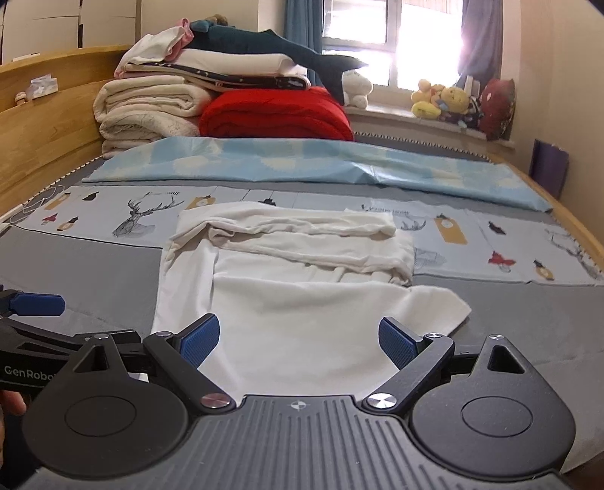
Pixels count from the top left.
* **viewer distance to point (x=132, y=161):** 0.956 metres
* **line length point (x=178, y=201) to point (x=60, y=258):** 0.355 metres
* **range to point (x=178, y=201):** 0.710 metres
* **farther object (point (x=137, y=232) | point (x=428, y=360)):** point (x=137, y=232)
* **camera-to-point (x=405, y=379) distance:** 0.067 metres
